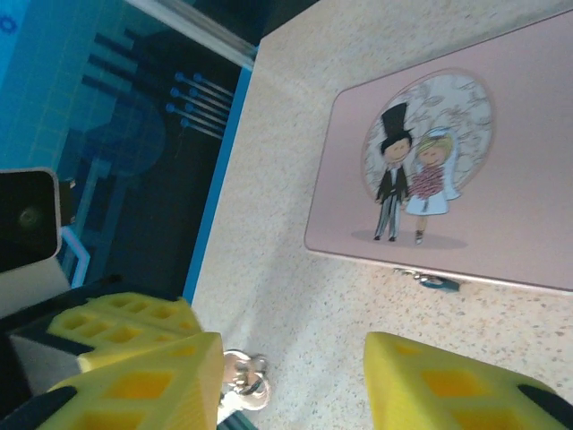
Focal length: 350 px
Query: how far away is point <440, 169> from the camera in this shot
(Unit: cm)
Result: about 26.0 cm
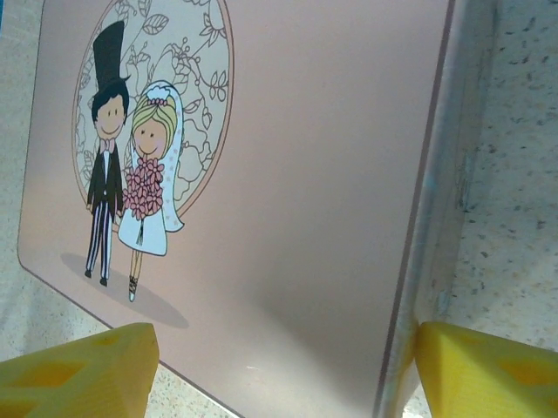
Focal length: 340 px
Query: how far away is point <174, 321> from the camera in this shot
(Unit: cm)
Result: about 12.8 cm
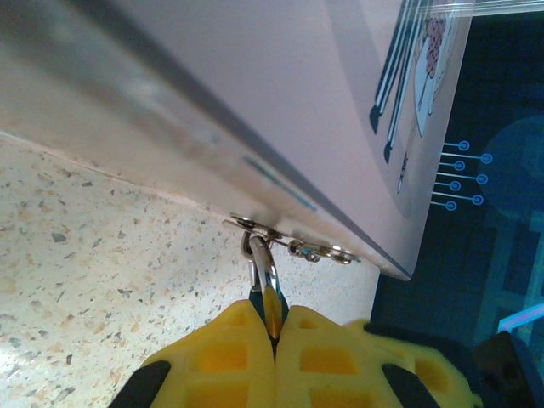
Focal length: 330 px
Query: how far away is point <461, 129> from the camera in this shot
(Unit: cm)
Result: about 59.4 cm
